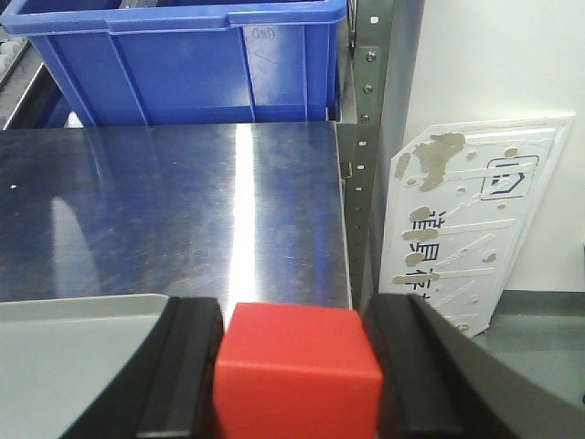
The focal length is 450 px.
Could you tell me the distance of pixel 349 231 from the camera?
0.89 meters

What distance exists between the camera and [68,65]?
1.681 ft

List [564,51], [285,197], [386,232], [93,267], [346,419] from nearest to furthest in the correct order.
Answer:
[346,419] → [93,267] → [285,197] → [564,51] → [386,232]

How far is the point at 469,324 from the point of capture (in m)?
1.19

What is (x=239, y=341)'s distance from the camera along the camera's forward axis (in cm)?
9.4

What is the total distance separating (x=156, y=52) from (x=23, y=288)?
27.4 centimetres

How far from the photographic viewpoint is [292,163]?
0.50 metres

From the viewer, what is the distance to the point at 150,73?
1.709ft

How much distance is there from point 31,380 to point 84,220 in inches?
6.61

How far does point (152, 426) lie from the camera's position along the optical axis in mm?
71

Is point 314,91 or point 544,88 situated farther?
point 544,88

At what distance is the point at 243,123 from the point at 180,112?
79 millimetres

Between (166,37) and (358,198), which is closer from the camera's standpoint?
(166,37)

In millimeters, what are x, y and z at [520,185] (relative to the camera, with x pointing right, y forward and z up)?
(448, 899, 38)

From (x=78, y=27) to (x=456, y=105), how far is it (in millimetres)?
604

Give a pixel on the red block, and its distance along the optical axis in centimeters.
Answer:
(298, 375), 8.7 centimeters

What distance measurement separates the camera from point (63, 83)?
0.53 m

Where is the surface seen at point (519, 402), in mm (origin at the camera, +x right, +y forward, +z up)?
(35, 70, -30)

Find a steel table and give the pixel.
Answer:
(182, 209)
